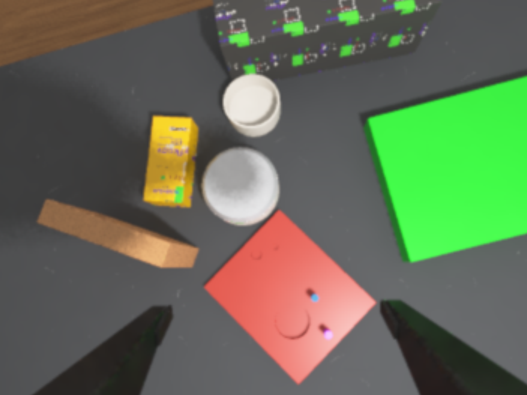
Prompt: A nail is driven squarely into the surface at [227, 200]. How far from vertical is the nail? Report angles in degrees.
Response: 0

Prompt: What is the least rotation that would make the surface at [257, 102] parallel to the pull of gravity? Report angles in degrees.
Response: 90

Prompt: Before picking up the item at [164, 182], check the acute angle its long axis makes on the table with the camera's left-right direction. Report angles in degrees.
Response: 85

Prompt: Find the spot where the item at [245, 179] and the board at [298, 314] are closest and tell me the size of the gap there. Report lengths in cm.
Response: 0.6

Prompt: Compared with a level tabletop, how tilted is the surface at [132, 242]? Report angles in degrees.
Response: 0

